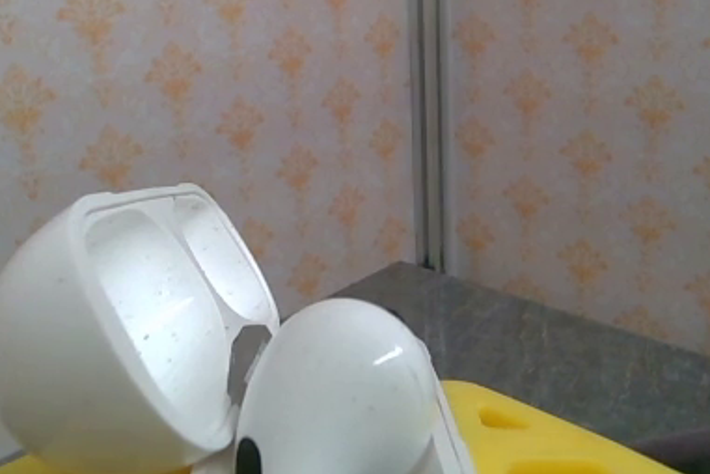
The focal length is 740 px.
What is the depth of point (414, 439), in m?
0.061
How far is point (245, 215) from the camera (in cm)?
74.6
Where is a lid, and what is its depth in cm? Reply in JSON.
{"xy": [109, 336], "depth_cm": 5.5}
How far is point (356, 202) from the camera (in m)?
0.863
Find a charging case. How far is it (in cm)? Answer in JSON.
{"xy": [84, 392], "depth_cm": 5.6}
